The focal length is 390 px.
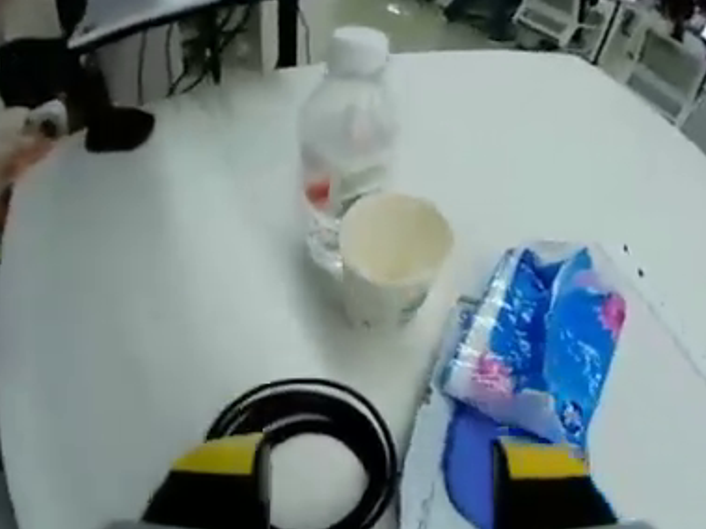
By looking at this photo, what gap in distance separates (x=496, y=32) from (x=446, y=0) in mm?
999

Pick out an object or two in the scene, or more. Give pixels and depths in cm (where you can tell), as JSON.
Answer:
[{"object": "clear bottle", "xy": [343, 149]}, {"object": "coiled black cable", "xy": [313, 474]}, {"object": "blue packet", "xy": [537, 349], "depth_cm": 22.2}, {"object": "paper cup", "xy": [393, 257], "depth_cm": 24.0}]

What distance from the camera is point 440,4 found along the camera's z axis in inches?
137.45

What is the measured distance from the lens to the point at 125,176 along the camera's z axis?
361 millimetres

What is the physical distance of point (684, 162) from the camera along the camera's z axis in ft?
1.708

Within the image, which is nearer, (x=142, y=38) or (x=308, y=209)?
(x=308, y=209)

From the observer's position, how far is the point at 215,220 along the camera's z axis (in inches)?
12.95

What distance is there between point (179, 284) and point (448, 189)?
0.266 meters

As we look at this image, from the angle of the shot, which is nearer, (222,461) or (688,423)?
(222,461)

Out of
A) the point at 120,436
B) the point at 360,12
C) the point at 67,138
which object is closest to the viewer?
the point at 120,436

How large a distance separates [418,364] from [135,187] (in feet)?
1.055

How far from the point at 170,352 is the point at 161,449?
7.0cm

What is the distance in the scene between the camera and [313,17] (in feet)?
5.555

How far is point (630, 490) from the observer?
0.650 feet

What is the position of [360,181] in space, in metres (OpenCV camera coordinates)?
(0.004, -0.050, 0.233)

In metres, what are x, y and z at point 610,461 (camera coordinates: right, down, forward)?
(0.187, 0.146, 0.214)

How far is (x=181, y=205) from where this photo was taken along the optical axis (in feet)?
1.109

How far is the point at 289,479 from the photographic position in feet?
0.676
